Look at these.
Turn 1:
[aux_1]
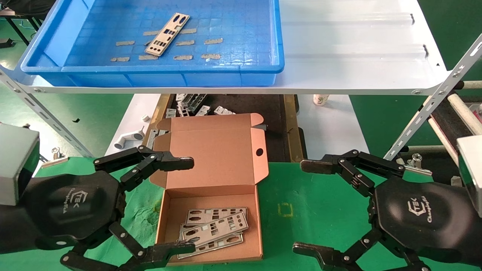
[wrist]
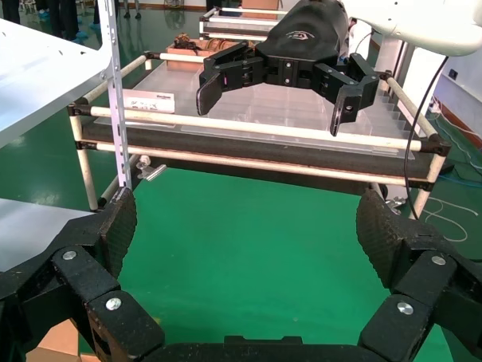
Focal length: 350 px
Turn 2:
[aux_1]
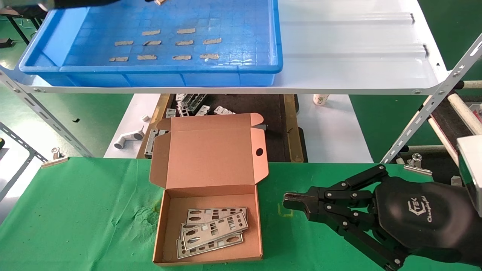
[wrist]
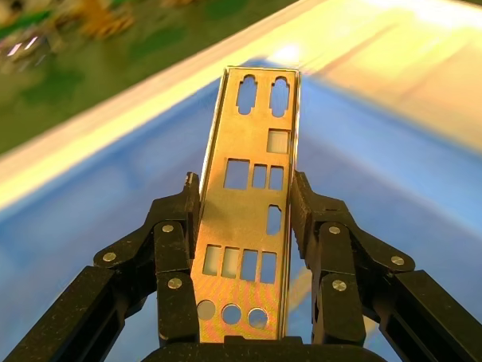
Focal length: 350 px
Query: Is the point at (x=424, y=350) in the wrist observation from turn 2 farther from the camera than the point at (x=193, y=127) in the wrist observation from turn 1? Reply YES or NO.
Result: NO
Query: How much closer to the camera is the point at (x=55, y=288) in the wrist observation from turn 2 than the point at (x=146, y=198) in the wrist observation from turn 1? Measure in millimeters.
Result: 386 millimeters
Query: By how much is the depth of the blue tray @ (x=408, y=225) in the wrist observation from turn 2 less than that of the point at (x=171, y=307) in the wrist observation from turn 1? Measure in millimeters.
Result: 165 millimeters
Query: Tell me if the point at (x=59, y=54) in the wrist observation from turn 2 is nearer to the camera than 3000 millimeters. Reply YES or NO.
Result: YES
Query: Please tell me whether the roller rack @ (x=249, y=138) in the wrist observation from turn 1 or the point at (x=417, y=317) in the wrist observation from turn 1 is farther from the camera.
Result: the roller rack @ (x=249, y=138) in the wrist observation from turn 1
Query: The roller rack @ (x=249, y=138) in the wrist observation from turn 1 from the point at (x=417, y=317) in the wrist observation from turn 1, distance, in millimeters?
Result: 931 millimeters
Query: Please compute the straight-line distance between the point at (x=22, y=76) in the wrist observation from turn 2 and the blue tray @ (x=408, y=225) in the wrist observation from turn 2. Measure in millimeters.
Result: 2315 millimeters
